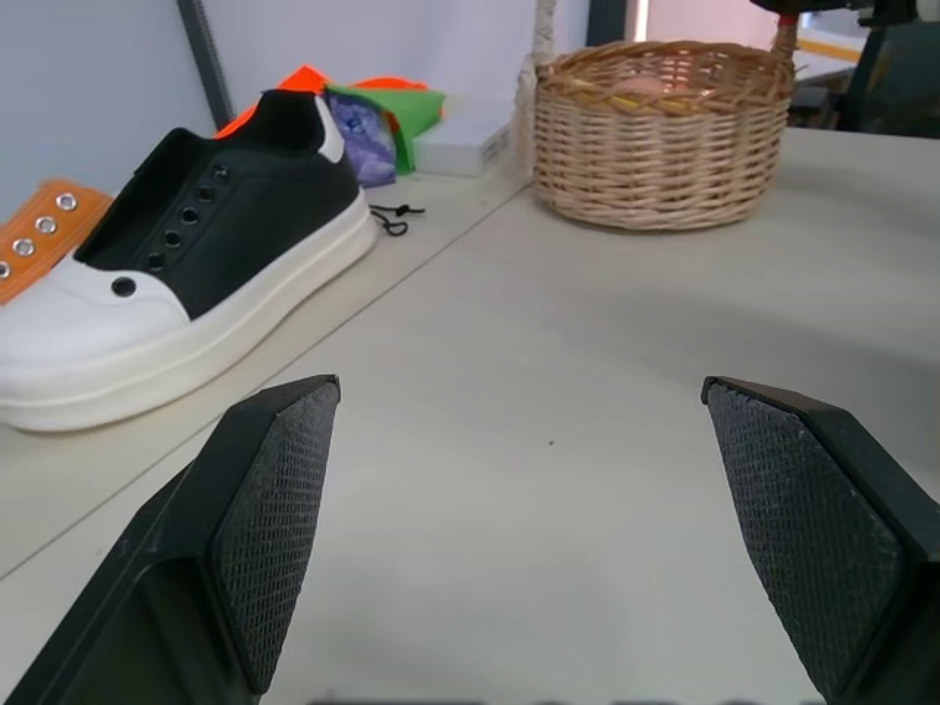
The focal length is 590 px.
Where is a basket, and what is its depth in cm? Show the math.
Position in the image: (683, 157)
Edge pixels: (535, 149), (786, 120)
Size in the image = √((786 - 535)² + (149 - 120)²) = 253 px
Real size ≈ 18.4 cm
Distance from the camera = focal length · real size / size in the image = 590 · 18.4 / 253 = 42.9 cm
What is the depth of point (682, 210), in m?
0.427
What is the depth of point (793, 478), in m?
0.077
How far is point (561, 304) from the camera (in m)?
0.365
